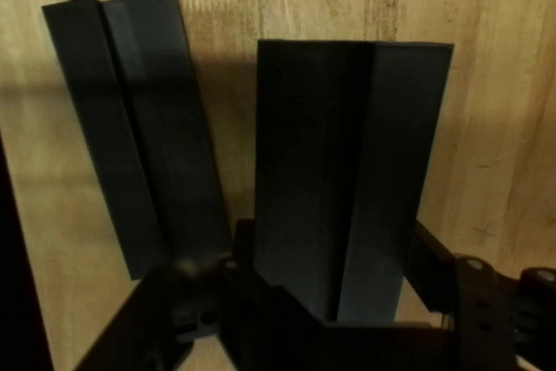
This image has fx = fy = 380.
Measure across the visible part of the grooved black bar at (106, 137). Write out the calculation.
True size ≈ 2.4 cm
Edges: (87, 143), (130, 130)
Size in pixels = √((130 - 87)² + (143 - 130)²) = 45 px
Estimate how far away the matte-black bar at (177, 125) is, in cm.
20.7
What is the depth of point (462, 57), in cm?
21.1
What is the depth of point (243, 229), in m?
0.152
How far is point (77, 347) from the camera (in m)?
0.252
